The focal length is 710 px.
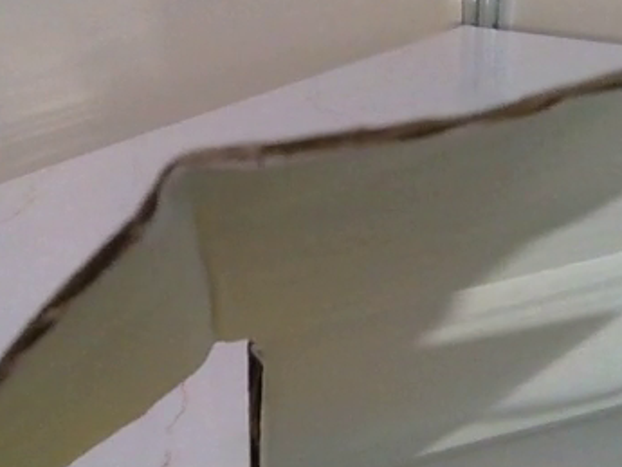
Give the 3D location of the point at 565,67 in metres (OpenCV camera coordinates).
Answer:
(0.191, -0.124, 0.563)

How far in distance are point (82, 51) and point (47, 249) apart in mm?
200

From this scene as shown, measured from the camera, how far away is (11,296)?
33.0 cm

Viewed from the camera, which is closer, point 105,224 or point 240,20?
point 105,224

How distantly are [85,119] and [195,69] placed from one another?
0.331 ft

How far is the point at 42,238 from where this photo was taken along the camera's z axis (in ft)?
1.260

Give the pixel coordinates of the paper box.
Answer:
(431, 220)

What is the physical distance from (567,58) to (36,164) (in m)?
0.417

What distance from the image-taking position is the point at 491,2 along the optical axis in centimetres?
74.8

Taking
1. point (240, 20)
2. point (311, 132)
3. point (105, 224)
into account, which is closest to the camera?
point (105, 224)

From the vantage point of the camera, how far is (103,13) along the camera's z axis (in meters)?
0.513

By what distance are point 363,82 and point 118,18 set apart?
0.645ft

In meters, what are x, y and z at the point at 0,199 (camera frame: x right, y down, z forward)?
(-0.198, -0.022, 0.440)

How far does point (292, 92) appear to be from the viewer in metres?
0.580

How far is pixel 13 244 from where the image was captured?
38.0 centimetres

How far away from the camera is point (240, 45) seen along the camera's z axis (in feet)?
1.953

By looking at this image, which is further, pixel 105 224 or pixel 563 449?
pixel 105 224

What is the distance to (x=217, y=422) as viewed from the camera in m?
0.240
